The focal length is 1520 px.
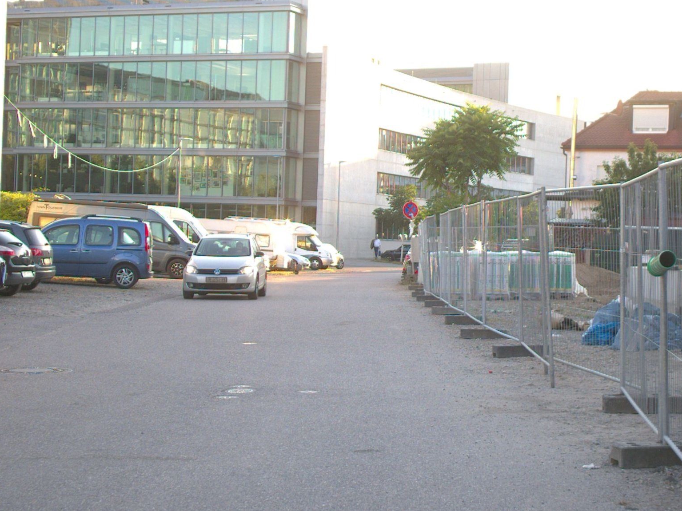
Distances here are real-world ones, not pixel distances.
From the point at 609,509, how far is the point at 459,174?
154ft

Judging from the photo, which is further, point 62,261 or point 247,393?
point 62,261

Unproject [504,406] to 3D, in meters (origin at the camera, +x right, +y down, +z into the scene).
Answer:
(1.46, 1.33, 13.58)

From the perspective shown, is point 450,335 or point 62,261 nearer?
point 450,335

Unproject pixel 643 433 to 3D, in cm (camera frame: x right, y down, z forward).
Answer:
(234, 137, 1177)

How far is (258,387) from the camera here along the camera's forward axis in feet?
49.1

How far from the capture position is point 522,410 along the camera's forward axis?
13.2m

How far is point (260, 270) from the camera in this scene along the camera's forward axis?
36154 mm

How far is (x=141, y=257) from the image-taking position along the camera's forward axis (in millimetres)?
39694

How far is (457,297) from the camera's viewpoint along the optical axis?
31063 millimetres

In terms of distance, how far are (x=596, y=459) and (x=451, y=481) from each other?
1.43 meters

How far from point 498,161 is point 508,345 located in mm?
33092

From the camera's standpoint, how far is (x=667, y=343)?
10.5 m

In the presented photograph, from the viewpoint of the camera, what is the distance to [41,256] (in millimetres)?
31402

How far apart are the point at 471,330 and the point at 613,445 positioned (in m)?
12.8

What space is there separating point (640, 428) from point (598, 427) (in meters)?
0.34

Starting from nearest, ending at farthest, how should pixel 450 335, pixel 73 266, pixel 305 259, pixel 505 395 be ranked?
1. pixel 505 395
2. pixel 450 335
3. pixel 73 266
4. pixel 305 259

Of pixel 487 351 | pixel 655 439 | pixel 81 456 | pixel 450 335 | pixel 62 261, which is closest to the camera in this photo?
pixel 81 456

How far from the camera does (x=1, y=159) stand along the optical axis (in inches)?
1817

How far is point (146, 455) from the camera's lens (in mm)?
10360

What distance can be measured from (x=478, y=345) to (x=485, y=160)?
33.1m

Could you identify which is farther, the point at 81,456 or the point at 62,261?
the point at 62,261

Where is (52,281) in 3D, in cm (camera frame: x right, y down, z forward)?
(-650, 59, 3440)
